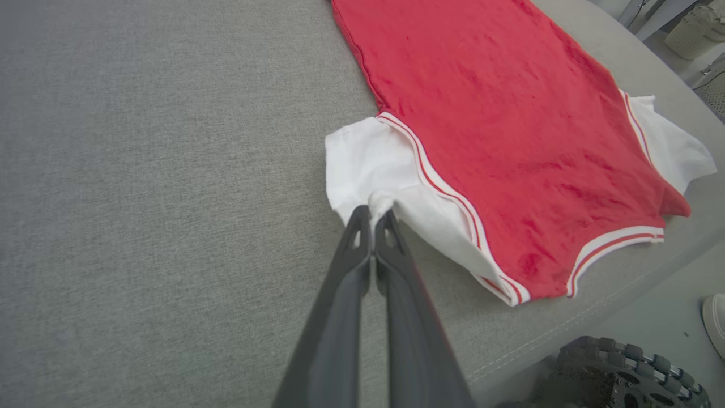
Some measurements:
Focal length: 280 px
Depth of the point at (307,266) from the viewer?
7 inches
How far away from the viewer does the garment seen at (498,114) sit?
10 inches
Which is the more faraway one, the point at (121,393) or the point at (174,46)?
the point at (174,46)
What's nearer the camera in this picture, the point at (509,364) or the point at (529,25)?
the point at (509,364)
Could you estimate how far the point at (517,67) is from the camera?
12 inches
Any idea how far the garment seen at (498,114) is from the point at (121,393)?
13 inches
